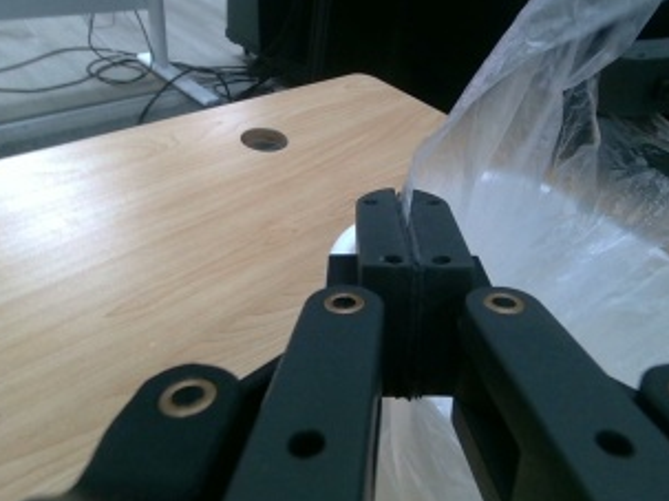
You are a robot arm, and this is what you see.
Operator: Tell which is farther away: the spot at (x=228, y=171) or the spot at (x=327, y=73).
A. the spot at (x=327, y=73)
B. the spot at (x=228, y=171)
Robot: A
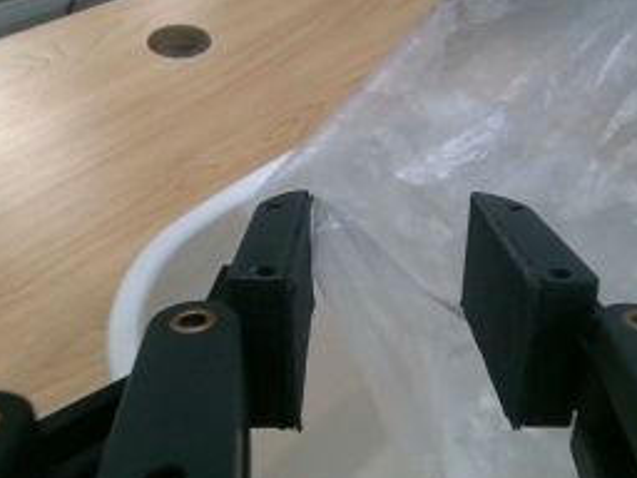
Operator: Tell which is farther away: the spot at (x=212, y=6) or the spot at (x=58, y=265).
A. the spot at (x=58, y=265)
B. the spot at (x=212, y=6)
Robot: B
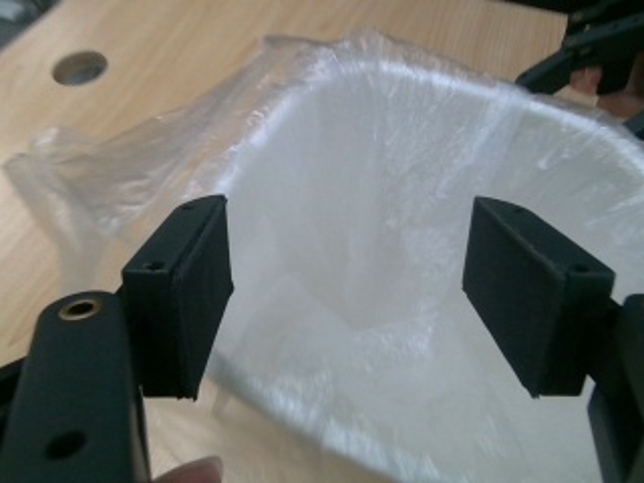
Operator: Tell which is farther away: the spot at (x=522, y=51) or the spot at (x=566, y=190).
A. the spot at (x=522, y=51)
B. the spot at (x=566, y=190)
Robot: A
